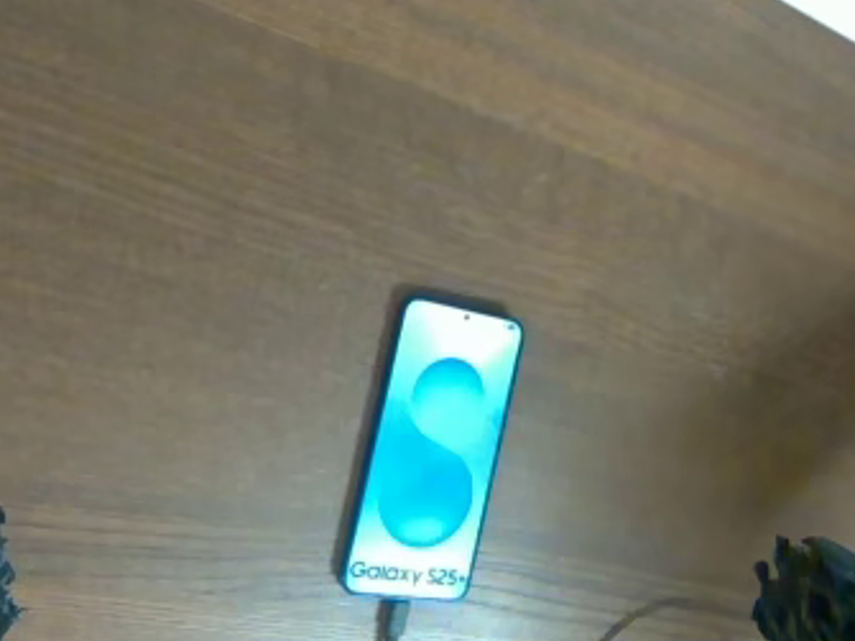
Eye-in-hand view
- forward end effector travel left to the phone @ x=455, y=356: 31.2 cm
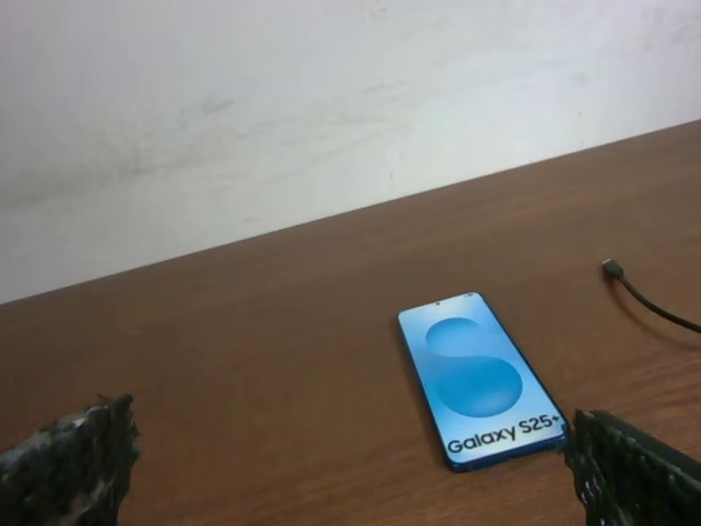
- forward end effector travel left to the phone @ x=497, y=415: 15.3 cm
